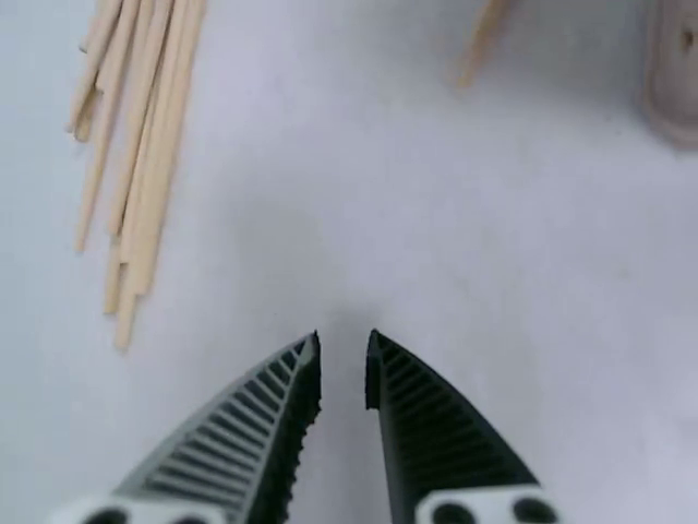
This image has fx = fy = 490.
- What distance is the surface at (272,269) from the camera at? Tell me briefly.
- Depth: 17.2 cm.
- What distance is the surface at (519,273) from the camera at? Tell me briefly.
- Depth: 13.3 cm.
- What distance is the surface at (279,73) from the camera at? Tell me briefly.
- Depth: 17.8 cm.
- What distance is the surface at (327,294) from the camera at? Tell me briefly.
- Depth: 16.0 cm.
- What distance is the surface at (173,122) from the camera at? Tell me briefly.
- Depth: 20.1 cm.
